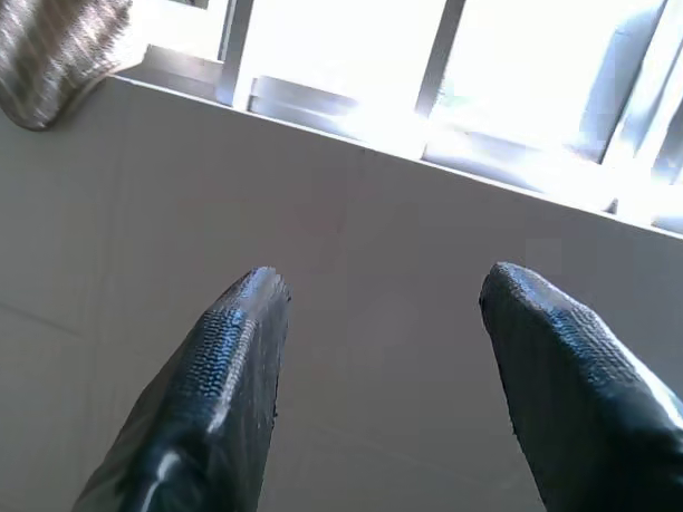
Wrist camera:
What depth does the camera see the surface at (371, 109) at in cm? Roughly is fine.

approx. 40cm

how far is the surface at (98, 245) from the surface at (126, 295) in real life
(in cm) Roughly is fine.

approx. 5cm

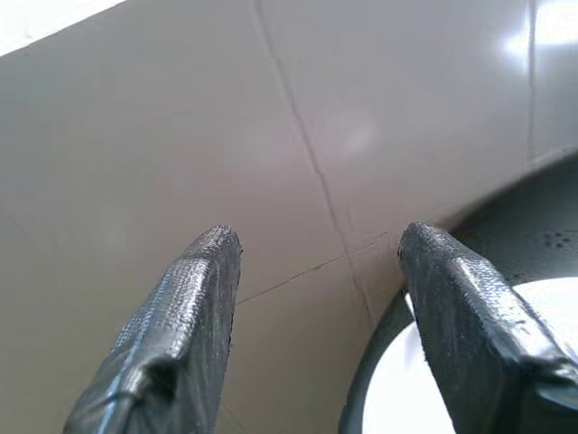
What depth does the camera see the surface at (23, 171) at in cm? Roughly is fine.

approx. 23cm

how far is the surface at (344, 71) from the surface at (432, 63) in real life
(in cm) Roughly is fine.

approx. 6cm

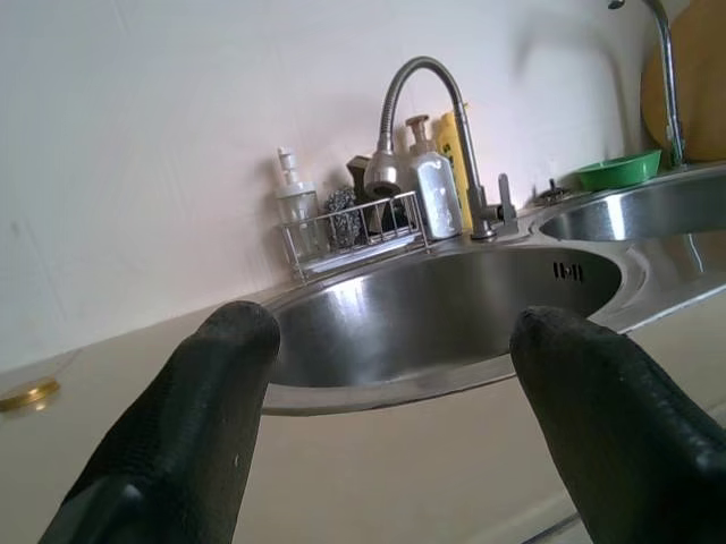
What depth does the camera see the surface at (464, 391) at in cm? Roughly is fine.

approx. 23cm

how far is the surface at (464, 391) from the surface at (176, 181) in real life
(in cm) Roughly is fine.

approx. 51cm

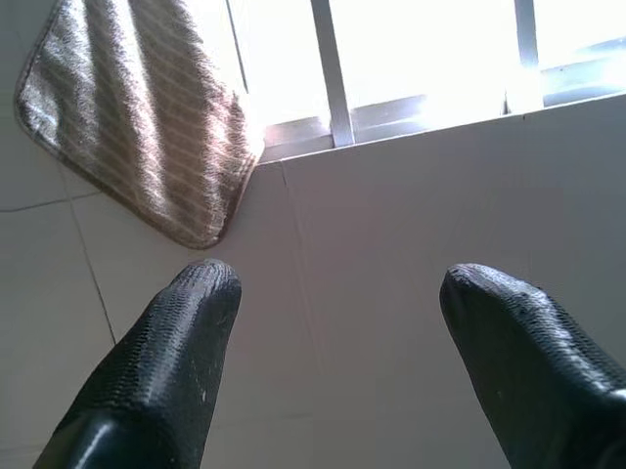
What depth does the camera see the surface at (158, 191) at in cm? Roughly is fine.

approx. 32cm

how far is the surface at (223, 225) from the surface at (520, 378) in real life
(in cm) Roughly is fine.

approx. 28cm

